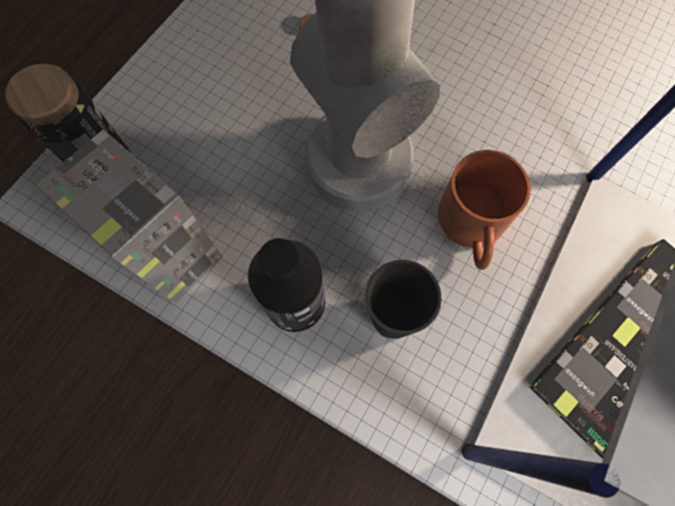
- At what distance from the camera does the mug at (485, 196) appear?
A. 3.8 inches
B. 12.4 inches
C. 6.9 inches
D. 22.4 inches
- D
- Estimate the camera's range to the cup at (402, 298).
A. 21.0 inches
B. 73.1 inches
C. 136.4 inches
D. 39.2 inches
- A
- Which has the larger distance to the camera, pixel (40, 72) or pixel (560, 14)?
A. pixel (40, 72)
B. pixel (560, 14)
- B
